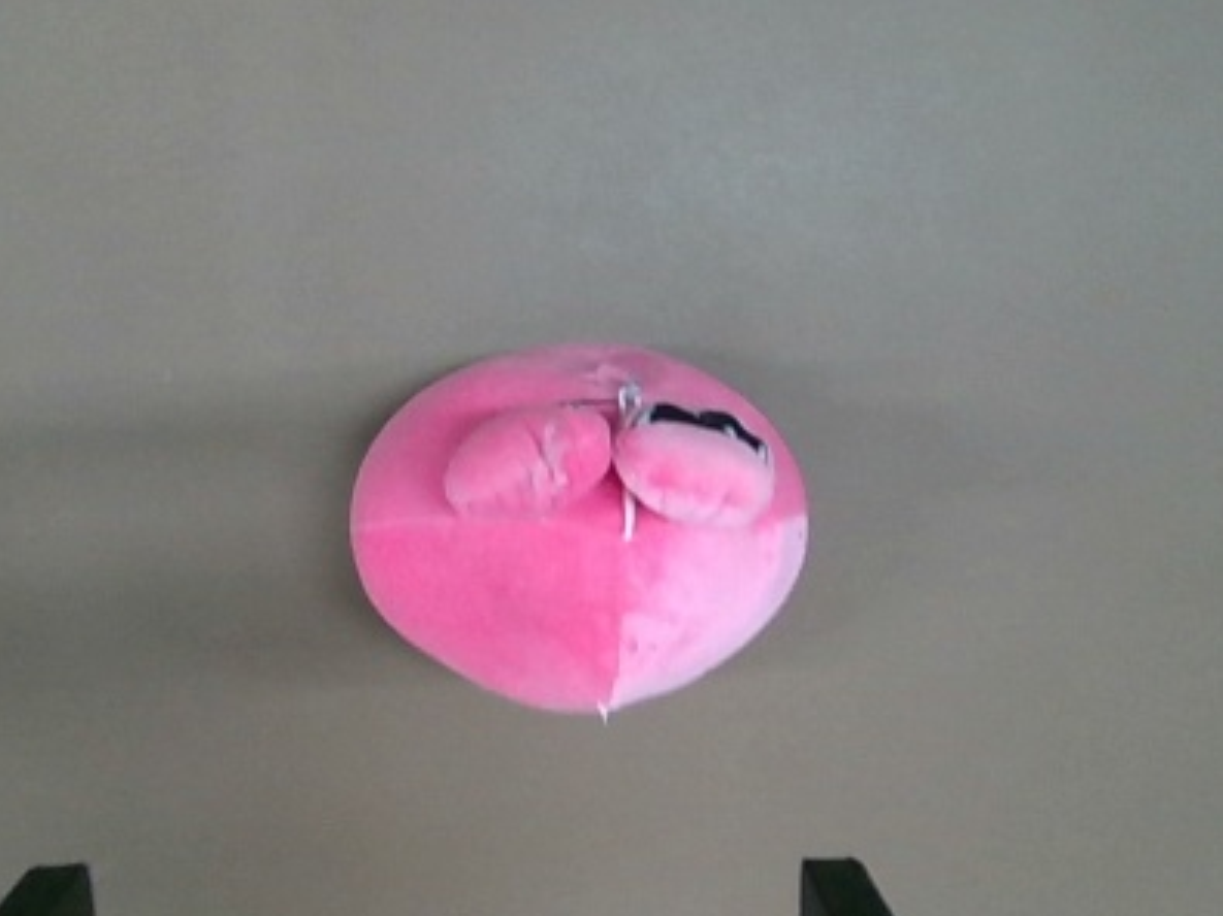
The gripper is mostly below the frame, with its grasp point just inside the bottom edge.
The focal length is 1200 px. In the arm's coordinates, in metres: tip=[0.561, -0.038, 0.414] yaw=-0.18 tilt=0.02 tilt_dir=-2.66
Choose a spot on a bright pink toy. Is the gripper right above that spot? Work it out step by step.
Bright pink toy: pixel (577, 527)
Where the gripper would land: (504, 515)
Error right in the image ≈ 0.026 m
Error up in the image ≈ -0.003 m
Image right, in the arm's axes = (cos(yaw), sin(yaw)) = (cos(-0.18), sin(-0.18)) = (0.984, -0.179)
Image up, in the arm's axes = (-sin(yaw), cos(yaw)) = (0.179, 0.984)
Move = error right · image right + error up · image up = 0.026 · (0.984, -0.179) + (-0.003) · (0.179, 0.984) = (0.025, -0.008) m
New position = tip + move = (0.561, -0.038) + (0.025, -0.008) = (0.586, -0.046) m
Length of the move = √(0.025² + (-0.008)²) = 0.026 m
Lined up (within 0.02 m)? 0.026 ≥ 0.02, so no
